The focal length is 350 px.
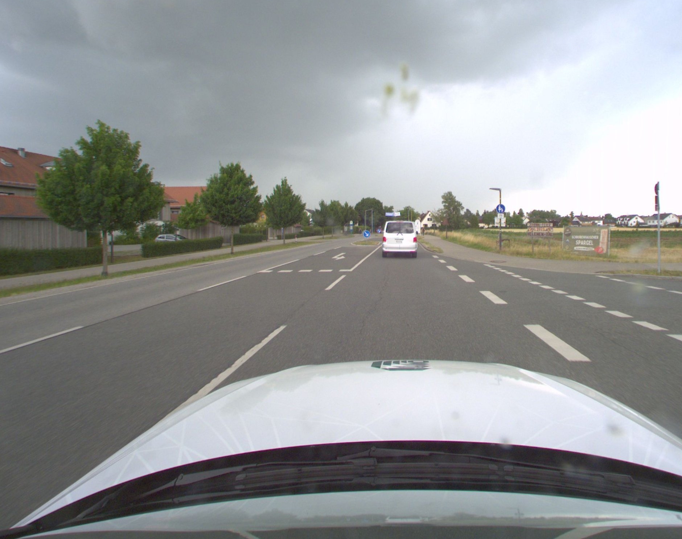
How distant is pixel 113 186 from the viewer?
16199 millimetres

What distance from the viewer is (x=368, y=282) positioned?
33.2ft

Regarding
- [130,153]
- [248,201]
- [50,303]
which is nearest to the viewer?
[50,303]

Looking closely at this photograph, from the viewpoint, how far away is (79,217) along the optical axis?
53.9ft

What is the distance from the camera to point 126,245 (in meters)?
45.3

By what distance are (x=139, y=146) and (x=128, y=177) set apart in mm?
1966

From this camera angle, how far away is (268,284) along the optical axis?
10415mm

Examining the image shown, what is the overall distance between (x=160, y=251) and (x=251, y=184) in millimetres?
8780

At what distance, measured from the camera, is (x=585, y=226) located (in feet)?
63.3

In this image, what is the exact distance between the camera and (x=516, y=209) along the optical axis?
815 inches

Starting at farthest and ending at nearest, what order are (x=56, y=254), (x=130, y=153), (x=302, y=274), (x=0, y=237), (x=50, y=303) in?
(x=56, y=254) → (x=0, y=237) → (x=130, y=153) → (x=302, y=274) → (x=50, y=303)

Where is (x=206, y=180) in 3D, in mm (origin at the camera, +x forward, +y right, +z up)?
(28072, -9933, 6801)

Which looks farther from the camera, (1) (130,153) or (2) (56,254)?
(2) (56,254)

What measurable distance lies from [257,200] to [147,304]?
2137 centimetres

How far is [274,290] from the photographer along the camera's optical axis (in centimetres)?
936

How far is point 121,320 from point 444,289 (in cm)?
650

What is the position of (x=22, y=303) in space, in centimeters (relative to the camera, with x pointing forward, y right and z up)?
(955, -721, -68)

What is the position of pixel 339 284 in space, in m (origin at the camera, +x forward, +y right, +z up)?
(9.88, 0.02, -0.39)

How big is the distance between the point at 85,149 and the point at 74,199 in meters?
2.39

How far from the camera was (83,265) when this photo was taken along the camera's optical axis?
24.1m

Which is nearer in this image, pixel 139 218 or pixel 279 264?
pixel 279 264

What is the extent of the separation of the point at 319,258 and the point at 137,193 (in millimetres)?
8947

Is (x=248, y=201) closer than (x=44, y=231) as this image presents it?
No
